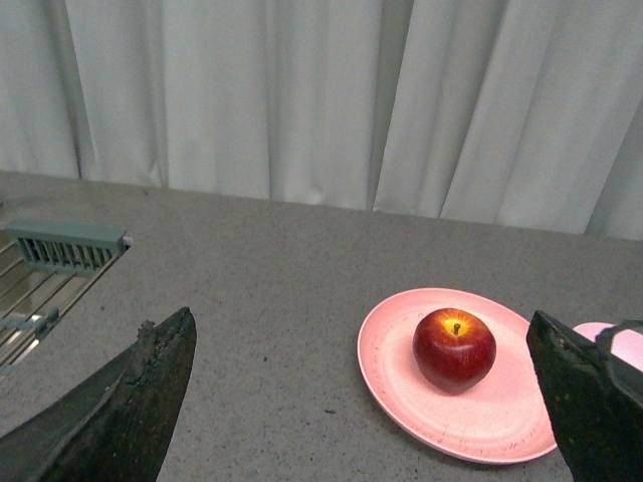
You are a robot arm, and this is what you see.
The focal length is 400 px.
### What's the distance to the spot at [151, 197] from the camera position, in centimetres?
78.9 cm.

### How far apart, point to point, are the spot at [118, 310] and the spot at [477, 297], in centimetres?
46.5 cm.

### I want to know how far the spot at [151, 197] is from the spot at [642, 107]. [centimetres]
86.5 cm.

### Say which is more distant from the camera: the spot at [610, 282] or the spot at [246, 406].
The spot at [610, 282].

